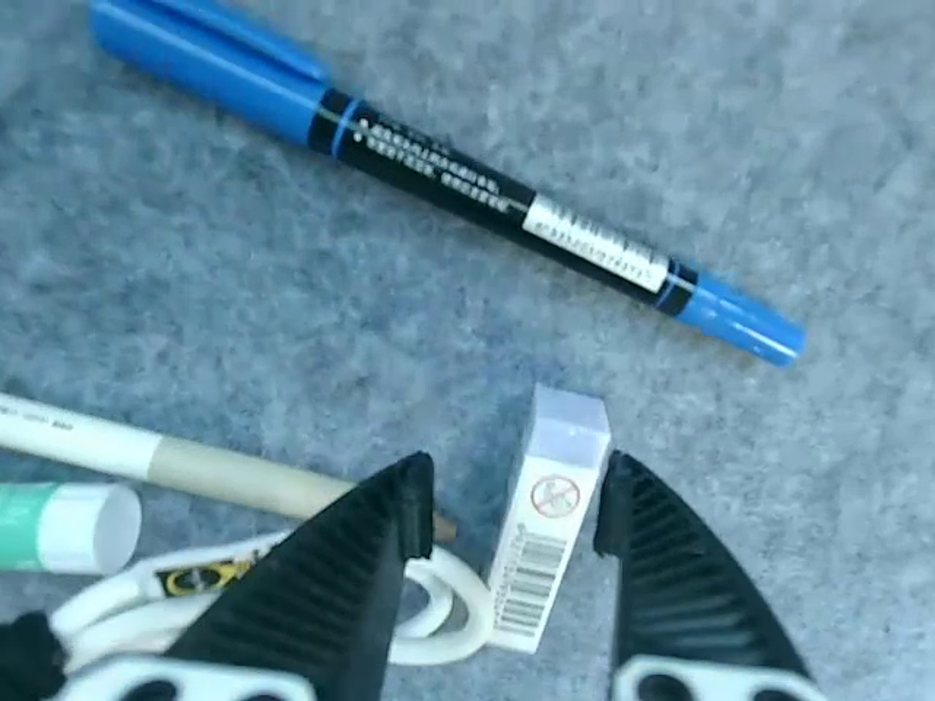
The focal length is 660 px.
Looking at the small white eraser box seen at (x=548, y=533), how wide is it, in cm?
Roughly 1.6 centimetres.
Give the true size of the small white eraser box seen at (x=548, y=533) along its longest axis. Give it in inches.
Roughly 2.4 inches.
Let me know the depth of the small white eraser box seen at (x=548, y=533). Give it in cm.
Roughly 13.8 centimetres.
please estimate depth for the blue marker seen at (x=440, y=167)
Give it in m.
Roughly 0.119 metres.
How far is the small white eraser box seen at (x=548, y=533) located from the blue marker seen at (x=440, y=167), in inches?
Roughly 3.0 inches.
